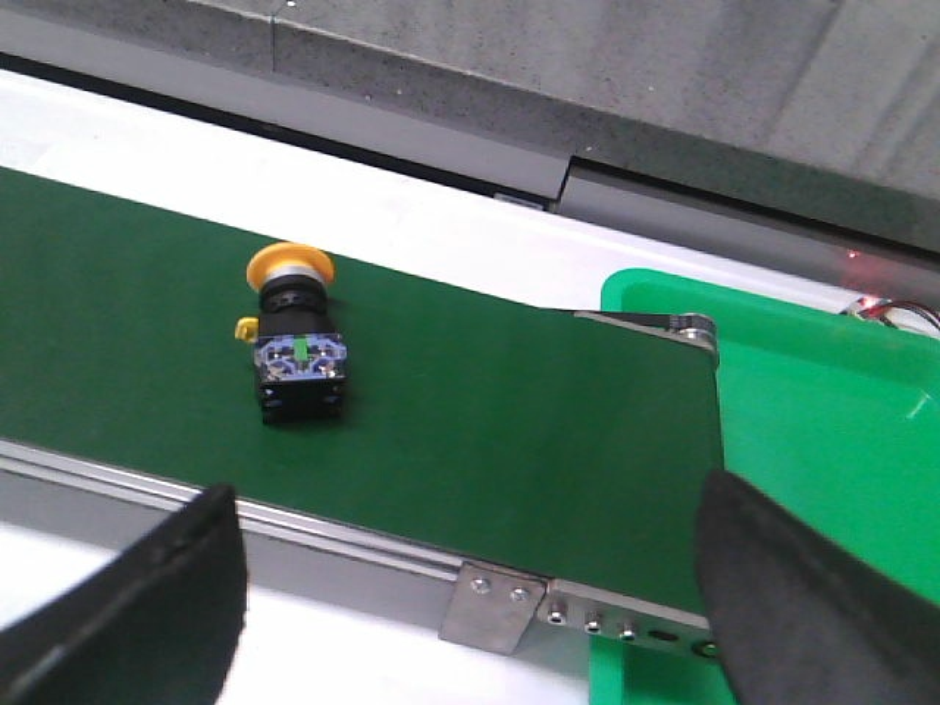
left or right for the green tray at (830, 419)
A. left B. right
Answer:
B.
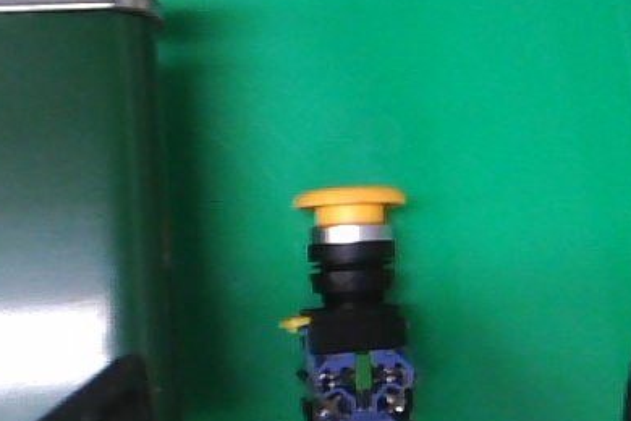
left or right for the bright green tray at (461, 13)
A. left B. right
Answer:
B.
